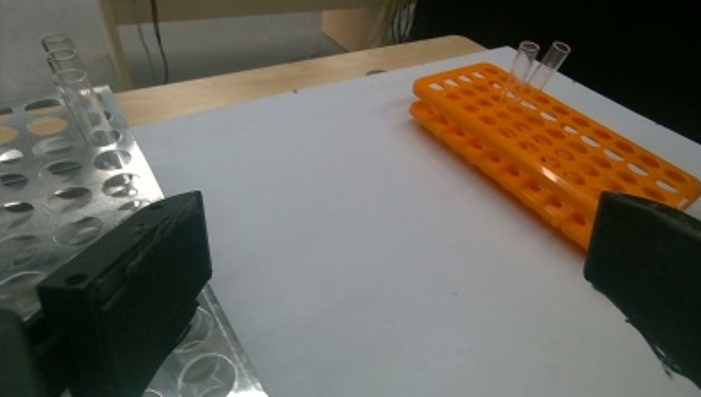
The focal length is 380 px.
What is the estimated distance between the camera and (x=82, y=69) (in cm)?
23.2

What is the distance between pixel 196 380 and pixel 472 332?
173mm

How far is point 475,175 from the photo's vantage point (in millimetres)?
363

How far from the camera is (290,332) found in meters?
0.23

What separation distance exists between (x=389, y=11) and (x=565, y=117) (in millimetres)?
1657

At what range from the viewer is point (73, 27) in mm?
2029

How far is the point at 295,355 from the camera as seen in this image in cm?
22.0

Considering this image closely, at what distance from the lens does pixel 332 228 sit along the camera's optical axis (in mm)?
294

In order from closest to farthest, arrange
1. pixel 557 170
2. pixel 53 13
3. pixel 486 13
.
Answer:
pixel 557 170 < pixel 486 13 < pixel 53 13

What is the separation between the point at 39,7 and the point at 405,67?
2601mm

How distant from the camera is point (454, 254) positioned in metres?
0.29

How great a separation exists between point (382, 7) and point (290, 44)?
59.3cm

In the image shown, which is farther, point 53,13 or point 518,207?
point 53,13

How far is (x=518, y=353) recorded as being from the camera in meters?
0.24

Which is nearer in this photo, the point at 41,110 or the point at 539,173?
the point at 41,110

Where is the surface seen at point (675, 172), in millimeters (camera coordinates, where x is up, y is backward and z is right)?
(23, -320, 278)

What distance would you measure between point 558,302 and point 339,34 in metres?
2.16

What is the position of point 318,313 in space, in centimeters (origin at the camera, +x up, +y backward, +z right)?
(-7.2, -24.1, -2.0)

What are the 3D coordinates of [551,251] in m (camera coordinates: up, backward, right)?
(-0.043, -0.304, 0.162)

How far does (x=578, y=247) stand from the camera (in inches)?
12.24

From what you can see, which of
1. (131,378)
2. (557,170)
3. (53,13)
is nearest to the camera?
(131,378)

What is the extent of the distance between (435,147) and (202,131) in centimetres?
22.7

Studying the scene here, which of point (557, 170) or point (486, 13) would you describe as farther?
point (486, 13)
